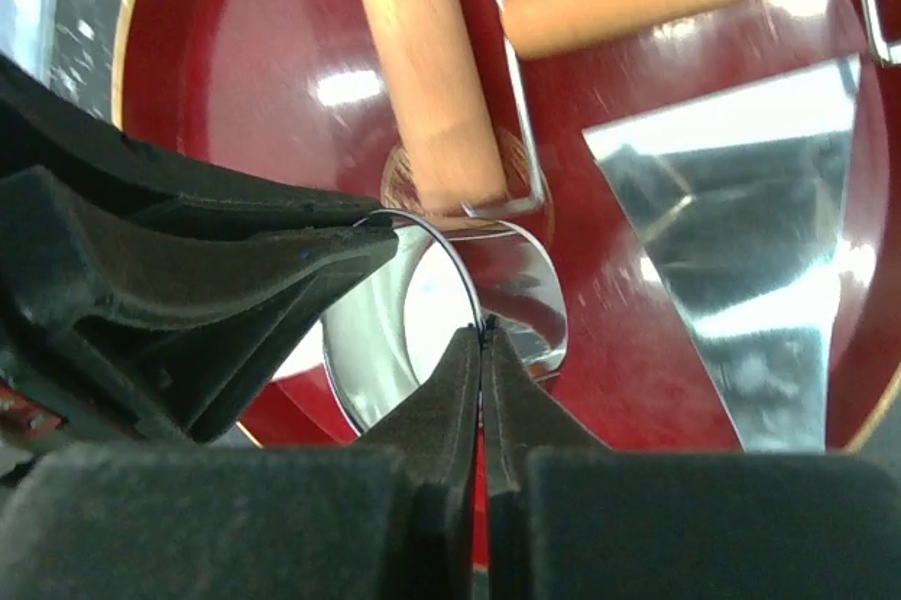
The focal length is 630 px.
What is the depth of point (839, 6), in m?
0.18
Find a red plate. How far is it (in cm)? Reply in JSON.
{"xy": [248, 65], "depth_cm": 25.8}
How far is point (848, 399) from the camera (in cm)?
19.6
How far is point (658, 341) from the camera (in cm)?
22.9
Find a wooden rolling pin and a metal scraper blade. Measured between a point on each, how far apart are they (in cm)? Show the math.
Wooden rolling pin: pixel (427, 22), depth ~ 19.6 cm
Metal scraper blade: pixel (725, 165), depth ~ 20.2 cm
Offset in the image plane ~ 10.5 cm
Depth offset = 20.2 - 19.6 = 0.6 cm
Total distance = sqrt(offset in the image plane**2 + depth offset**2) = sqrt(10.5**2 + 0.6**2) = 10.5 cm
